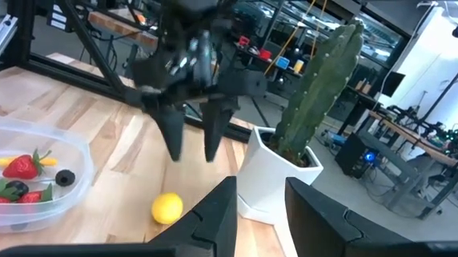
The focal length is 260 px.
fingers to the white pot at (x=266, y=169) forward along the gripper's axis - 30.0cm
hand lateral shift for the yellow lemon at (x=168, y=205) - Left: 11.5cm
forward end effector travel left to the strawberry at (x=24, y=168) - 19.3cm
sideways offset of the strawberry at (x=24, y=168) from fingertips - Left: 28.2cm
fingertips to the yellow lemon at (x=168, y=205) along approach axis - 21.6cm
the yellow lemon at (x=168, y=205) up/down from approach axis (gripper frame) - Down: 15.4cm
